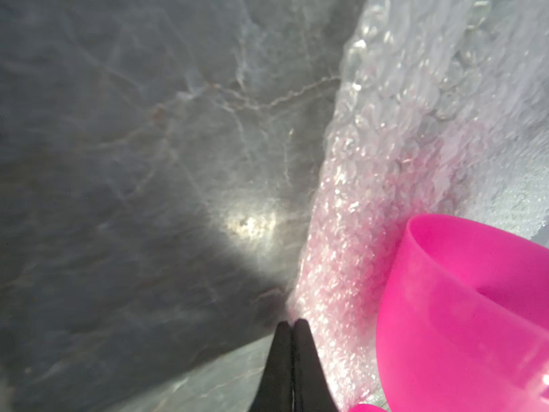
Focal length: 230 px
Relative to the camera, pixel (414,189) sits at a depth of 4.3 in.
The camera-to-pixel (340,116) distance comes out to 2.8 in.
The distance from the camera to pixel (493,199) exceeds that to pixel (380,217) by 2.6 in.
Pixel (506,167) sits 6.3 in from the camera.
